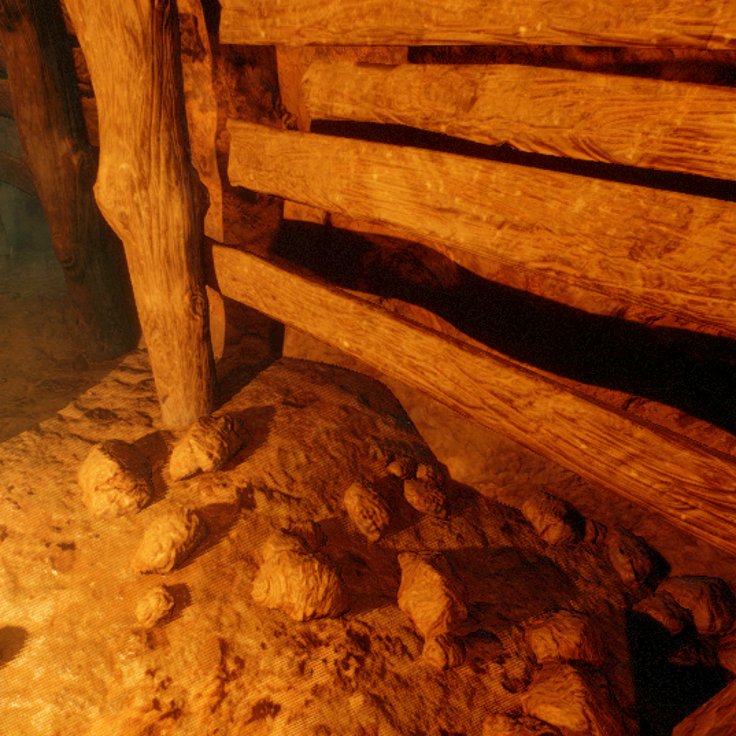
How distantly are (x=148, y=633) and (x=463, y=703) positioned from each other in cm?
116

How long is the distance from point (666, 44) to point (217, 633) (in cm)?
208

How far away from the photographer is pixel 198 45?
242 centimetres

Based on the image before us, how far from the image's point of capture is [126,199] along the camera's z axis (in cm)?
185

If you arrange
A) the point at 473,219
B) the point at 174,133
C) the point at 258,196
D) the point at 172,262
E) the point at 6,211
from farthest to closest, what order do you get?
the point at 6,211 → the point at 258,196 → the point at 172,262 → the point at 174,133 → the point at 473,219

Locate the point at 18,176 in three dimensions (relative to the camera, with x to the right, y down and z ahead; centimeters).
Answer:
(-284, -155, 350)

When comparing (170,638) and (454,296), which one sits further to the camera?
(454,296)

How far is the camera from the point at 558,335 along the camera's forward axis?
1.88m

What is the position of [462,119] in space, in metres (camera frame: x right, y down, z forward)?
(0.25, -0.66, 1.25)

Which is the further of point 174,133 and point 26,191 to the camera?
point 26,191

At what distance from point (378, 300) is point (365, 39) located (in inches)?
54.2

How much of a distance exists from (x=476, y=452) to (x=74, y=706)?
198 centimetres

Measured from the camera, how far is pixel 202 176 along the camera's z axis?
276 cm

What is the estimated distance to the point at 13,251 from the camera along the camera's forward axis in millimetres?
4566

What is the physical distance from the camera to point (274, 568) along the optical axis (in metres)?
1.70

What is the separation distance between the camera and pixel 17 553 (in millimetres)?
1727

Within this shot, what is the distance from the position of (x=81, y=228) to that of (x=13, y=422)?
1229 millimetres

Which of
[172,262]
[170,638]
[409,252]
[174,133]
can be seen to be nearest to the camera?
[170,638]

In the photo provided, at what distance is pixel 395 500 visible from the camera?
7.44 feet

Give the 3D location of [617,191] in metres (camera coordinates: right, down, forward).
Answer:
(0.57, -0.40, 1.08)

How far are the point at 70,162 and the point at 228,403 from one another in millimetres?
1614

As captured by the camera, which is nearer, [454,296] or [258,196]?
[454,296]

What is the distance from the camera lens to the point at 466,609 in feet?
5.45
